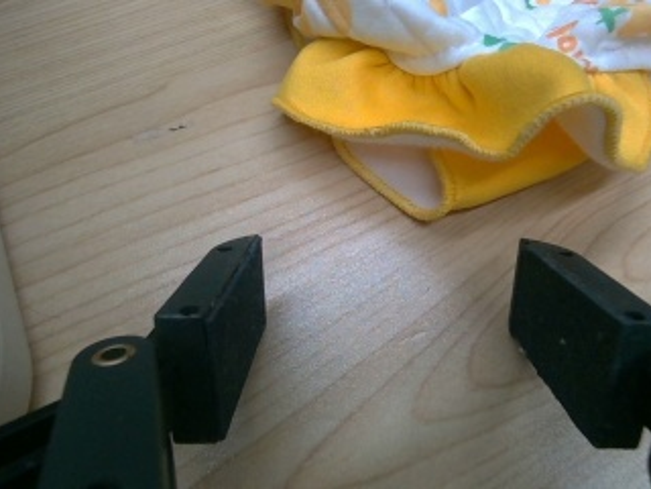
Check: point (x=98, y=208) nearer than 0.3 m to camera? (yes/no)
Yes
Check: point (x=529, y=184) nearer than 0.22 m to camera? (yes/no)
Yes
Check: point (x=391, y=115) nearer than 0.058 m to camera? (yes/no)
No
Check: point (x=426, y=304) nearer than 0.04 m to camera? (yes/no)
No
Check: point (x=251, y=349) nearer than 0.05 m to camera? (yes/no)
No
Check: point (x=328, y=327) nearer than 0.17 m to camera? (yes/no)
Yes
